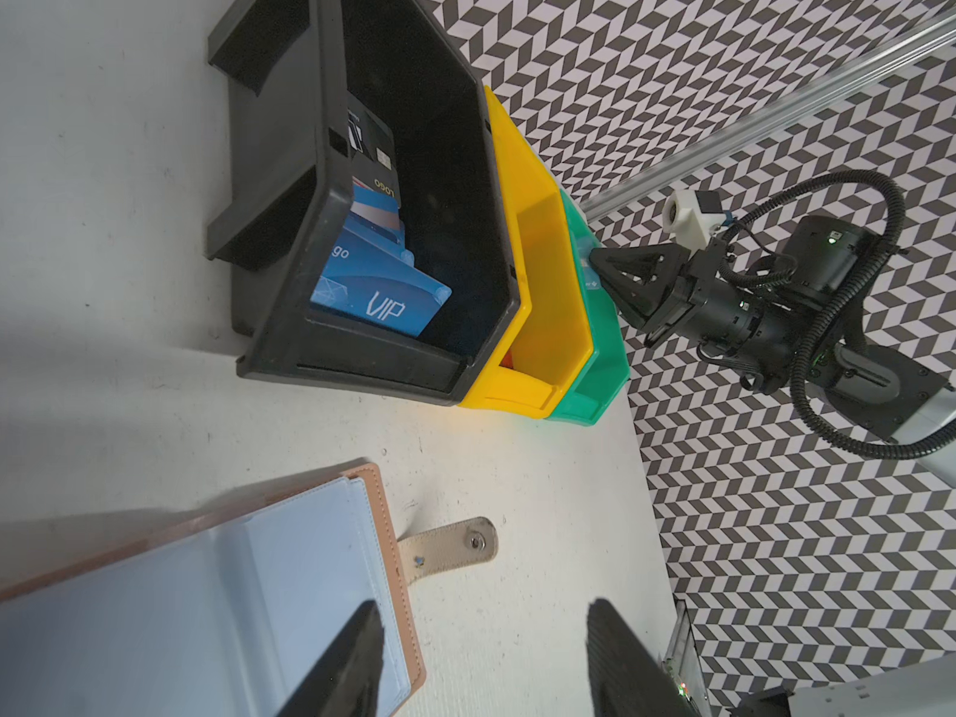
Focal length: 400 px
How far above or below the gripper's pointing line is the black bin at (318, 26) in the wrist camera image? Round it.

Roughly 13 centimeters up.

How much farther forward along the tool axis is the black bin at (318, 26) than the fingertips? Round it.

Around 11 centimeters forward.

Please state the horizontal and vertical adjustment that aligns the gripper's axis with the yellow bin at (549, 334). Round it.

Move the gripper 7 centimeters to the right and 3 centimeters down.

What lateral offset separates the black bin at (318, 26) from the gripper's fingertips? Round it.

Roughly 5 centimeters to the left.

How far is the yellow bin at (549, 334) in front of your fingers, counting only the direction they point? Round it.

Roughly 26 centimeters.

